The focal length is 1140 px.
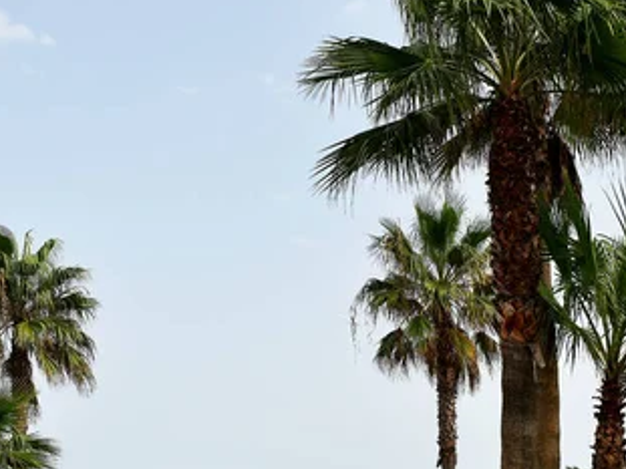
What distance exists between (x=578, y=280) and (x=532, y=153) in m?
1.74

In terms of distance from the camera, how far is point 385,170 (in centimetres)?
1484

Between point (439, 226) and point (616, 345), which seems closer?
point (616, 345)

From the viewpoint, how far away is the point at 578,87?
13.6 meters

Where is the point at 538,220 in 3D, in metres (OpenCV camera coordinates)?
(2.52, -0.15, 13.03)

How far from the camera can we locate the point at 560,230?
1285 centimetres

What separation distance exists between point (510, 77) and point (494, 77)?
1.05 ft

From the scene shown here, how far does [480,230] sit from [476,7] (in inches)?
637

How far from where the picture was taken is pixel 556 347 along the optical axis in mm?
13255

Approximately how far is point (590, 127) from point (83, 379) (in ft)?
68.7

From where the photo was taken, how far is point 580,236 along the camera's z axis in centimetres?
1230

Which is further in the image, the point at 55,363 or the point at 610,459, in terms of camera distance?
the point at 55,363

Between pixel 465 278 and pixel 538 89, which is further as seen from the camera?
pixel 465 278

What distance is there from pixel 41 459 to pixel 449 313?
10.8m

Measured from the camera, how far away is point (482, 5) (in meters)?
11.9

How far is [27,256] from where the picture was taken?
31964 mm

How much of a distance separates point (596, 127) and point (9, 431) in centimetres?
1141

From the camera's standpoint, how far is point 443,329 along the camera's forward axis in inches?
1103

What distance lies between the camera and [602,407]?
12203 mm

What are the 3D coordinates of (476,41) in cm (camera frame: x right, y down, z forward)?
(176, -209, 1260)

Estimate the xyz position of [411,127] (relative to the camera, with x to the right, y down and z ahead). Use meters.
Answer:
(1.23, -1.33, 14.47)
